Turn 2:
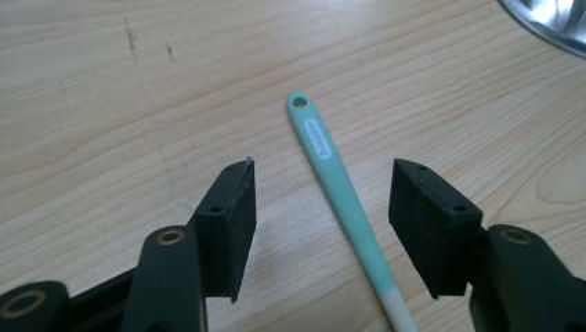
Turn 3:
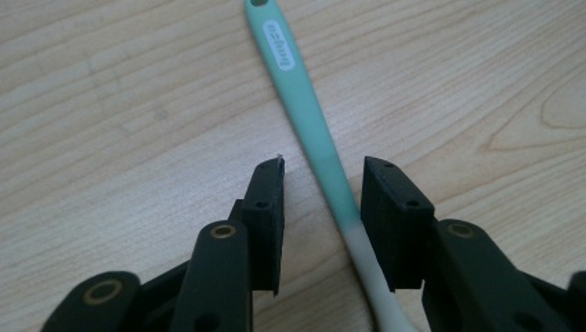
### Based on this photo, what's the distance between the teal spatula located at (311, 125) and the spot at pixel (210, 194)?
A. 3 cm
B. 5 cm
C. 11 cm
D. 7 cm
B

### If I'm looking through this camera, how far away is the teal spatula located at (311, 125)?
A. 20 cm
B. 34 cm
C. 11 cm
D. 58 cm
C

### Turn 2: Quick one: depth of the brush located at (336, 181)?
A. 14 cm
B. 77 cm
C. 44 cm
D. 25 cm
A

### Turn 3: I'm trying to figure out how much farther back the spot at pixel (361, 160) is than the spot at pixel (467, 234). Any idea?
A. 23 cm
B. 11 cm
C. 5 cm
C

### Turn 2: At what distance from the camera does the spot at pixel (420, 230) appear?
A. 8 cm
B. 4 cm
A

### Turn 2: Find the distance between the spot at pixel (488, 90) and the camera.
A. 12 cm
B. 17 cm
B

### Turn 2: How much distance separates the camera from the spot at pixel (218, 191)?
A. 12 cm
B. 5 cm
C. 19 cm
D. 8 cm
D

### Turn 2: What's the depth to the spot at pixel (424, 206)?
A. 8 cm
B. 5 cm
A

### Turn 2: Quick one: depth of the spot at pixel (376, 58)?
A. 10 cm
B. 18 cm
B

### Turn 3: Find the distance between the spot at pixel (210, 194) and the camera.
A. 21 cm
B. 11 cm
B

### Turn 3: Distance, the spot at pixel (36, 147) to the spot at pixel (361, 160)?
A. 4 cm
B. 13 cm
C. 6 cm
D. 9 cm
B

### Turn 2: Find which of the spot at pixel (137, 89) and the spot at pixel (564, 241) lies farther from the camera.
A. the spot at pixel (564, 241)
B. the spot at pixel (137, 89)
B

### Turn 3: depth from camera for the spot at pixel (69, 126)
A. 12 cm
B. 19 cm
A

